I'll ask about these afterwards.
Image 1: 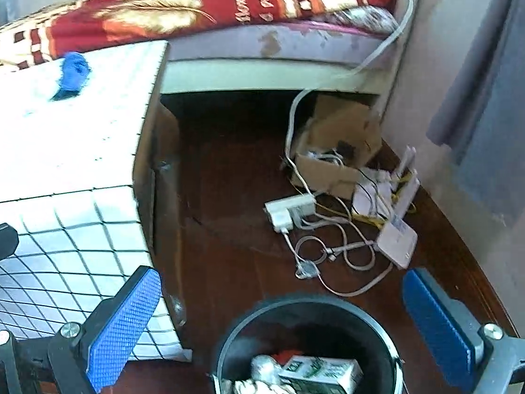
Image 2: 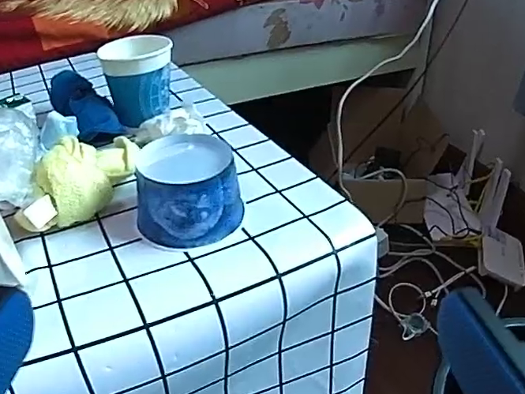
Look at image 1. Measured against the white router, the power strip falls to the left in the image.
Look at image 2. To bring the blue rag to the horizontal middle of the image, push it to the right.
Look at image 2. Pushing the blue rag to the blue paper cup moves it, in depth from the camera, closer
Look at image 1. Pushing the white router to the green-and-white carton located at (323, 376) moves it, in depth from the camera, closer
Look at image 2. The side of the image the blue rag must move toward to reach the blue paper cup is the right.
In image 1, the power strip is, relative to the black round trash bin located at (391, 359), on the left.
